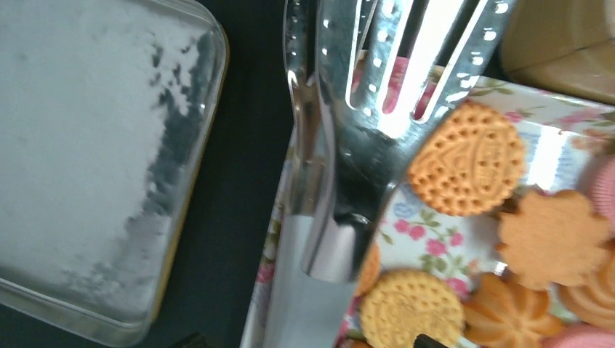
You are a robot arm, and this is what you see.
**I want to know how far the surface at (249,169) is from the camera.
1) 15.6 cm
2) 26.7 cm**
1

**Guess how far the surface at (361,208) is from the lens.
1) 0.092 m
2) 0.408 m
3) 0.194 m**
1

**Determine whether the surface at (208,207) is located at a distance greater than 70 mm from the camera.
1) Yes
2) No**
1

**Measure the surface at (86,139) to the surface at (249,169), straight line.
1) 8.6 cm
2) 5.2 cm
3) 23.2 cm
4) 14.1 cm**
1

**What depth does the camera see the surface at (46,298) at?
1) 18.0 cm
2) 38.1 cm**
1

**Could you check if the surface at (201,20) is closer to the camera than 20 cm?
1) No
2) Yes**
2

